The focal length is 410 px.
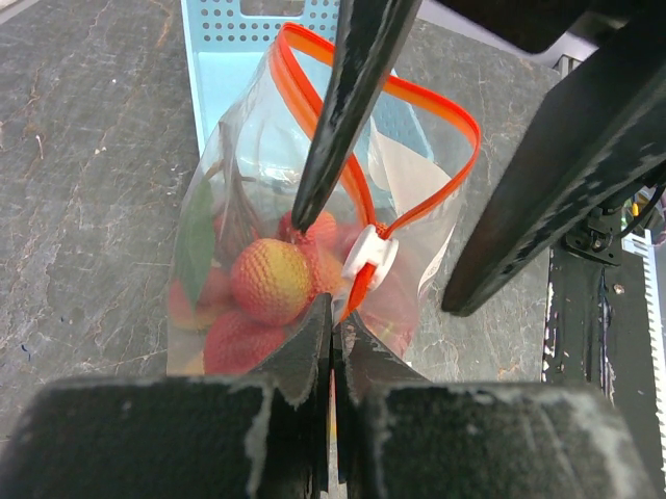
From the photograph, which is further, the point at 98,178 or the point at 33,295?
the point at 98,178

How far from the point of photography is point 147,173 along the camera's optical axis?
0.412 m

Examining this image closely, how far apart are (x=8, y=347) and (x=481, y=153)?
0.523 meters

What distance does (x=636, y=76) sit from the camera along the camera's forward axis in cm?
6.6

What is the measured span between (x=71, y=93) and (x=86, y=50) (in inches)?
3.04

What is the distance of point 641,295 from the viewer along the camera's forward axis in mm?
443

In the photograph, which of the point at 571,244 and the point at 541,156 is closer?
the point at 541,156

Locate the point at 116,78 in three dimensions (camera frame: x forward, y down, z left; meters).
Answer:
(0.470, -0.199, 0.261)

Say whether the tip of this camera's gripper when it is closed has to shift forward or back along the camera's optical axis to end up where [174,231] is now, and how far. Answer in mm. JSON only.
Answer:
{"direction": "forward", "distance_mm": 234}

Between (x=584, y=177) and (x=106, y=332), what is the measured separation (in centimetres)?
35.4

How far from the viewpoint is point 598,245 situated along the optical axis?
456 millimetres

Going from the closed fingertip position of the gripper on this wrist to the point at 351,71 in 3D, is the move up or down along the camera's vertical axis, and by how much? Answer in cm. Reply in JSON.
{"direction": "up", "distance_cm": 5.3}

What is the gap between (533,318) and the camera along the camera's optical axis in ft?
1.335

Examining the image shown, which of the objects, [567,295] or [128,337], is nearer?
[128,337]

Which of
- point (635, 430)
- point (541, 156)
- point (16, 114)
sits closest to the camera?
point (541, 156)

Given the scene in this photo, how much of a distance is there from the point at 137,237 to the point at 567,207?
375 mm

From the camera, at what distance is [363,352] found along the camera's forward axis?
92 millimetres

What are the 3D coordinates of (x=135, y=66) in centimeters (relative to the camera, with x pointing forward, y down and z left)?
(48.6, -22.1, 24.6)

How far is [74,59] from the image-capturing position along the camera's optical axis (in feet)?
1.552

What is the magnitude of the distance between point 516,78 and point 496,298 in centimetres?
39.5

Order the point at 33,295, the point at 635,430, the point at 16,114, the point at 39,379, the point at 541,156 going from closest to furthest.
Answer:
the point at 541,156, the point at 39,379, the point at 33,295, the point at 635,430, the point at 16,114

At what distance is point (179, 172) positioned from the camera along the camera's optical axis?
16.48 inches

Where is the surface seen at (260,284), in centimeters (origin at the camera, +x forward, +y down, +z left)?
(15.8, 1.4, 3.1)

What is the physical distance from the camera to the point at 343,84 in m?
0.079

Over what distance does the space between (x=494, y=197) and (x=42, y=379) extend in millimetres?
348

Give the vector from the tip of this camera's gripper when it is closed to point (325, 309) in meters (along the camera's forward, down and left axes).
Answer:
(-0.023, 0.000, 0.002)

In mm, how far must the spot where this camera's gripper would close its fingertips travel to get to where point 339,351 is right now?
56
